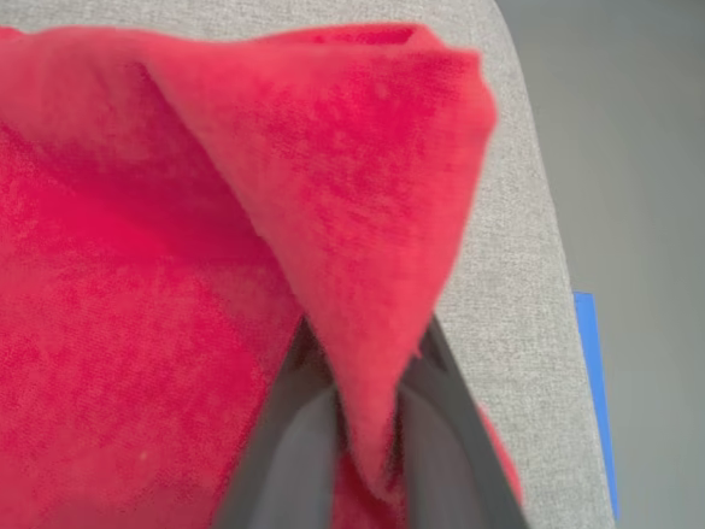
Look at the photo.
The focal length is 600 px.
**What's the depth to the point at column 560, row 182?**
0.870 m

**Tell me which of the point at column 72, row 483 and the point at column 700, row 411 is more distant from the lens.**
the point at column 700, row 411

**Estimate depth: the point at column 480, row 244.**
0.267 m

**So how far away from us is the point at column 52, row 385 in this picture?**
0.155 m

